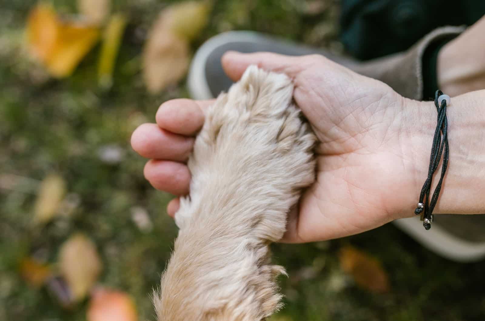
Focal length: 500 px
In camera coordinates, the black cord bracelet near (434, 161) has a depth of 230mm.
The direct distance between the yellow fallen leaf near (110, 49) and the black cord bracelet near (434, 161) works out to 260mm.
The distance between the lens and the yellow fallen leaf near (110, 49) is 385mm.
